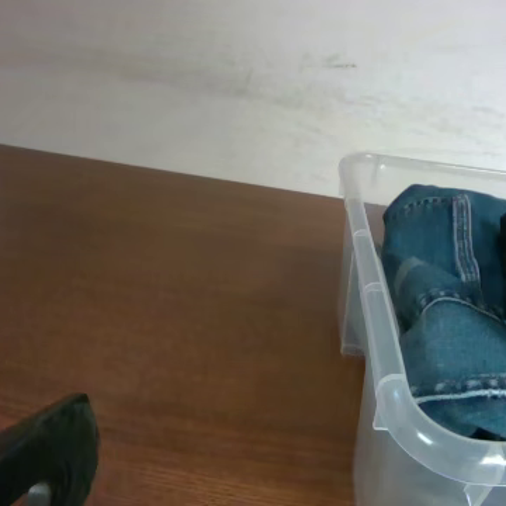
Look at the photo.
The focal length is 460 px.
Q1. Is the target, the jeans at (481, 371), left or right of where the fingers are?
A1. Right.

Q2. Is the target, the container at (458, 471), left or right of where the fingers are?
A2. Right.

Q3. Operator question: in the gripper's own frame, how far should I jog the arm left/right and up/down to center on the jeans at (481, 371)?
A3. Right by 7.3 centimetres, down by 6.7 centimetres.

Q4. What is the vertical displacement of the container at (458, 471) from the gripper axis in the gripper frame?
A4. Down by 5.7 centimetres.

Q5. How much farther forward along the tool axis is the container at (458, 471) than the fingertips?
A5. 3.2 centimetres.

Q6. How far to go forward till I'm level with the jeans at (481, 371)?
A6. 9.2 centimetres.

